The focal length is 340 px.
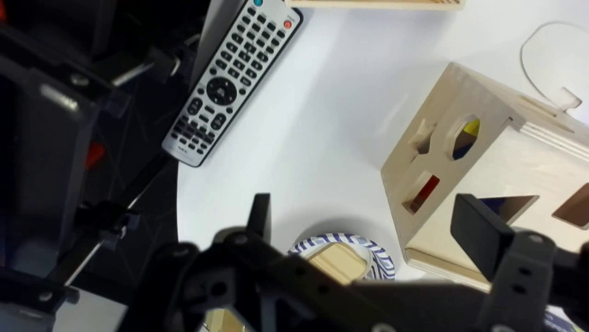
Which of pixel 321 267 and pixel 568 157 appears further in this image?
pixel 321 267

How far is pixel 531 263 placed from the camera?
3.73 inches

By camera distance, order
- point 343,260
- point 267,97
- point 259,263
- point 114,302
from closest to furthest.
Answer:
point 259,263, point 267,97, point 343,260, point 114,302

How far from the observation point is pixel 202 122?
34.6 centimetres

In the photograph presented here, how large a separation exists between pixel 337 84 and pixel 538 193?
0.20m

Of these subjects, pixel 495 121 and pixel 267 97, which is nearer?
pixel 495 121

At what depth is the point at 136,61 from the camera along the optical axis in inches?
9.33

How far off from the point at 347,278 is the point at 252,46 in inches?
13.47

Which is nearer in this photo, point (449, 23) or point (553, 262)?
point (553, 262)

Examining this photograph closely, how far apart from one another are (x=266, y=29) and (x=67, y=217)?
224mm

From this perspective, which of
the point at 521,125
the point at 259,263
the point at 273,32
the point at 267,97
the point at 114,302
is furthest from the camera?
the point at 114,302

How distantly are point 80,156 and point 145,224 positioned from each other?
4.349 feet

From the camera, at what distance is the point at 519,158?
21.5cm

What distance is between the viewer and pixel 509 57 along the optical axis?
0.32 metres

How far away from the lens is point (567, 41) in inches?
12.12

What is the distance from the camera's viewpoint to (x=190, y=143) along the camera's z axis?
0.36 metres

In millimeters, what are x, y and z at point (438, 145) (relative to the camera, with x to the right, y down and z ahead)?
(115, -17, 276)

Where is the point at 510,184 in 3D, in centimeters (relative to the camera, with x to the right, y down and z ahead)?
(14.2, 1.2, 22.5)

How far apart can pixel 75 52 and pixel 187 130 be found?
0.16 meters

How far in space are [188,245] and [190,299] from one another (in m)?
0.02

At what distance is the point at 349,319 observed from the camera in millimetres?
72

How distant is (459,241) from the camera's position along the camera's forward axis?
0.500 ft

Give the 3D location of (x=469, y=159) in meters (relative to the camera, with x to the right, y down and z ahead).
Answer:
(0.116, -0.005, 0.227)
